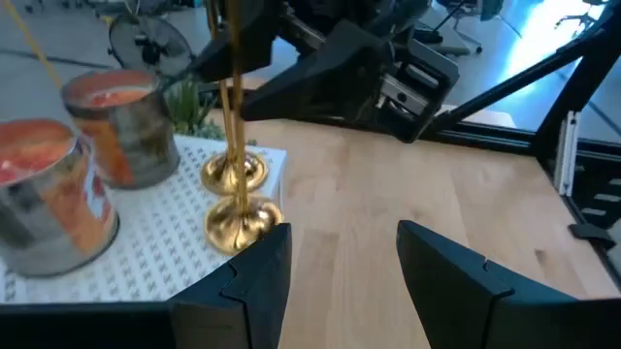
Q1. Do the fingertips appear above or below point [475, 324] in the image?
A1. Above.

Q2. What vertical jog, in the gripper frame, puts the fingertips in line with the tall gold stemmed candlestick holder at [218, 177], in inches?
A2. Down 1.9 inches.

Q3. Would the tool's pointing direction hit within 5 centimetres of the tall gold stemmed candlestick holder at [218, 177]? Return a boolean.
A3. False

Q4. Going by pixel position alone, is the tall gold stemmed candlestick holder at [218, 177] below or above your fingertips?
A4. Above.

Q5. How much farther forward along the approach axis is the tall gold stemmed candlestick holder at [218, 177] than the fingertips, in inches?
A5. 7.3 inches.

